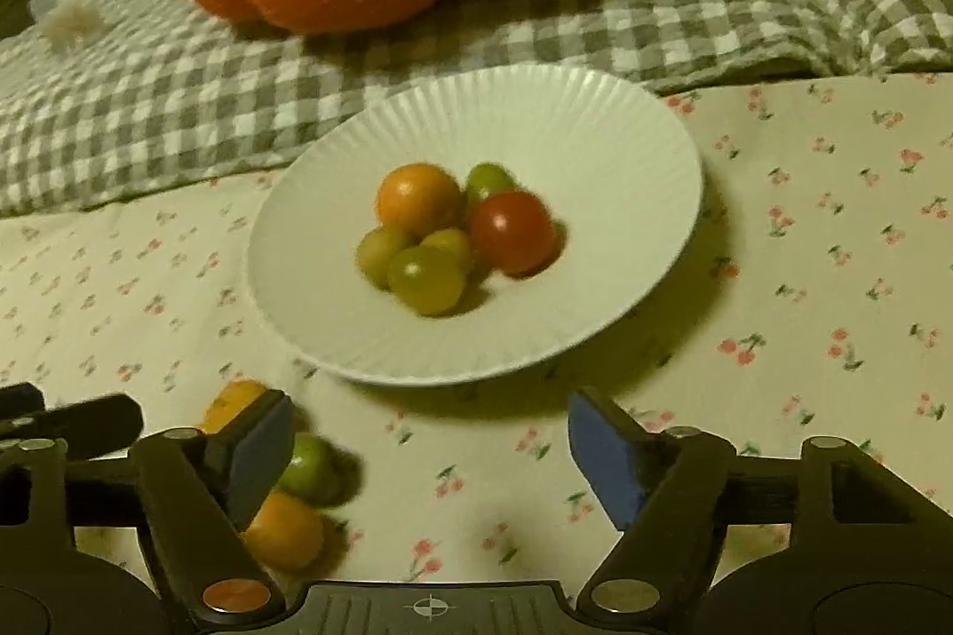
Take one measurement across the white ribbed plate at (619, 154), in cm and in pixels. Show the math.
True size ~ 20.3 cm
Edges: (253, 304), (695, 145)
Size in the image = sqrt((695 - 253)**2 + (304 - 145)**2) = 470 px
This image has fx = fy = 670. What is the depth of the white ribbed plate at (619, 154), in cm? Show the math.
Depth = focal length * true size / size in the image = 670 * 20.3 / 470 = 28.9 cm
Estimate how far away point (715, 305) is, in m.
0.255
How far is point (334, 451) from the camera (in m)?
0.256
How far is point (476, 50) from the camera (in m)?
0.392
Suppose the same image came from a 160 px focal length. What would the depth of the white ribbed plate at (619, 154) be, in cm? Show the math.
Depth = focal length * true size / size in the image = 160 * 20.3 / 470 = 6.9 cm
